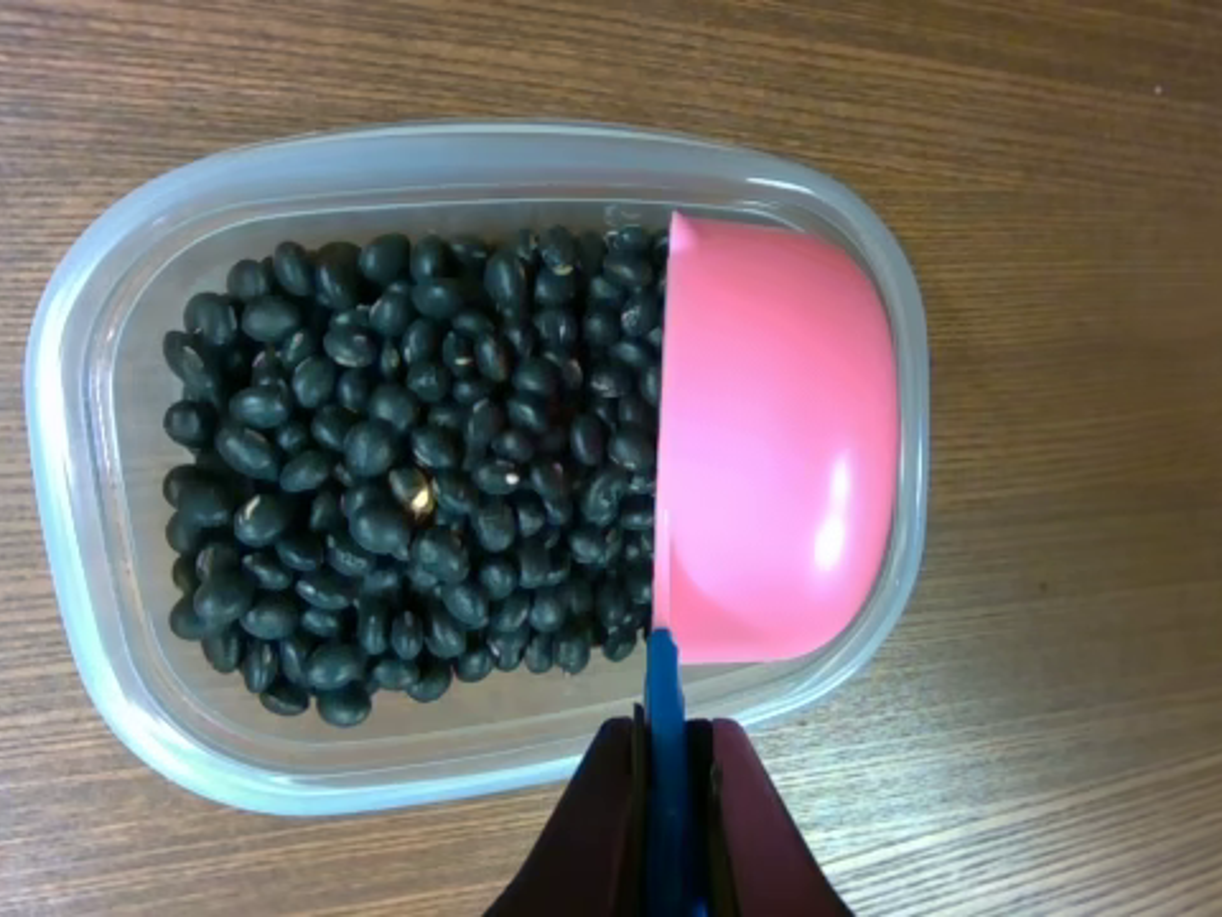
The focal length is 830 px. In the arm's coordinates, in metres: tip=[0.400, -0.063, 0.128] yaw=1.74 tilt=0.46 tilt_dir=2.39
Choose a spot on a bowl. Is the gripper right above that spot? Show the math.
Bowl: pixel (487, 179)
Where the gripper would land: (533, 572)
Gap right in the picture ≈ -0.010 m
Gap up in the picture ≈ 0.074 m
Picture right, in the arm's axes = (cos(yaw), sin(yaw)) = (cos(1.74), sin(1.74)) = (-0.168, 0.986)
Picture up, in the arm's axes = (-sin(yaw), cos(yaw)) = (-0.986, -0.168)
Move = gap right × picture right + gap up × picture up = -0.010 × (-0.168, 0.986) + 0.074 × (-0.986, -0.168) = (-0.071, -0.022) m
Target = tip + move = (0.400, -0.063) + (-0.071, -0.022) = (0.329, -0.085) m
Distance to move = √((-0.071)² + (-0.022)²) = 0.074 m
Lined up (within 0.02 m)? 0.074 ≥ 0.02, so no
